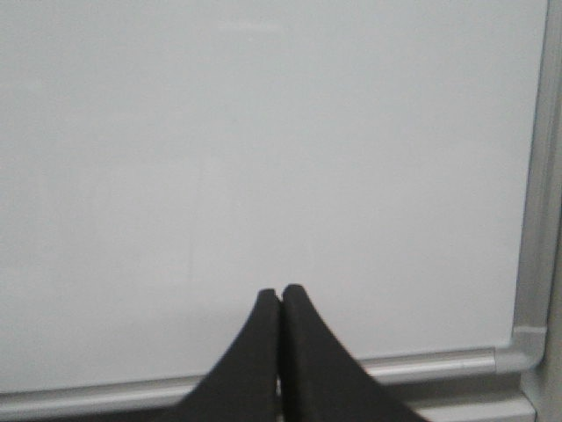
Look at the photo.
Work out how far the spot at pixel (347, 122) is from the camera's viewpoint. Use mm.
I'd say 232 mm.
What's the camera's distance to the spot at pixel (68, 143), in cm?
The camera is 22.5 cm from the spot at pixel (68, 143).
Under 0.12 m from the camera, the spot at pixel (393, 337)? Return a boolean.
False
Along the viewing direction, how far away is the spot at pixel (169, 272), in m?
0.251 m, roughly.
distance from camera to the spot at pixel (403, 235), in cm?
I'd say 25.3 cm.
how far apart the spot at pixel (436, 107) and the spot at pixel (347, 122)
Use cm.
Around 4.9 cm.
